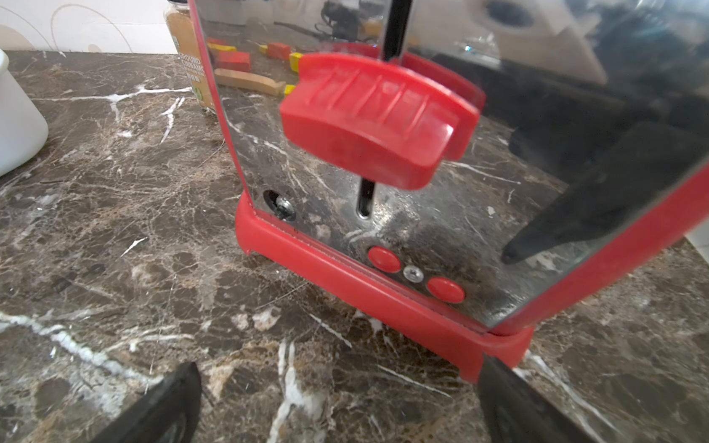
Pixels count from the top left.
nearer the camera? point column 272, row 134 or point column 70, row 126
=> It's point column 272, row 134.
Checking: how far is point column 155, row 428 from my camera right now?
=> The depth is 73 millimetres.
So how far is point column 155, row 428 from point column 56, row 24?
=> Best guess: 535 millimetres.
